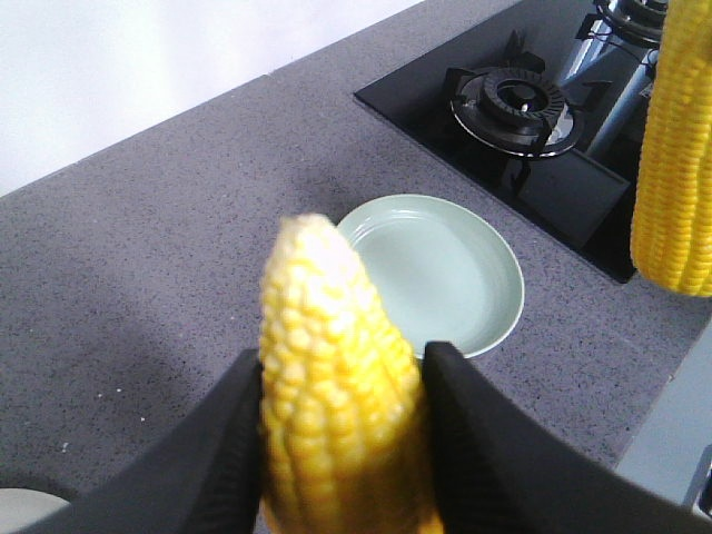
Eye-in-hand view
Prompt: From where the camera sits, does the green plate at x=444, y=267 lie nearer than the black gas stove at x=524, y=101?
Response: Yes

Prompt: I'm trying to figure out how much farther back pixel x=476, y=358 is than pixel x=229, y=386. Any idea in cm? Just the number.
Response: 42.9

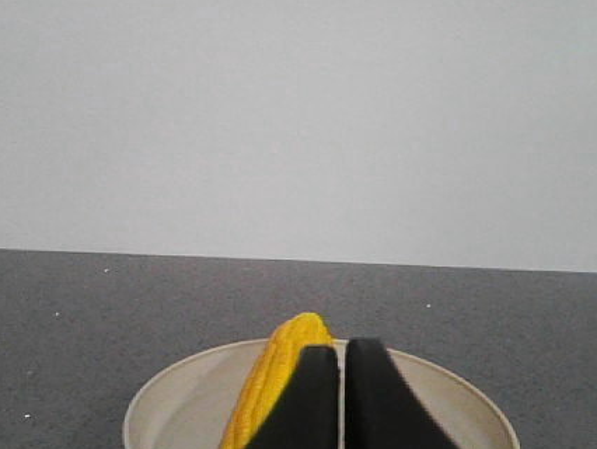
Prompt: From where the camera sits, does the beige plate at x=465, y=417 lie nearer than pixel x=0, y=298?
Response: Yes

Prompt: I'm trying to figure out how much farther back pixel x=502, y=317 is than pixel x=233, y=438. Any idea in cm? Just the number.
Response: 28.3

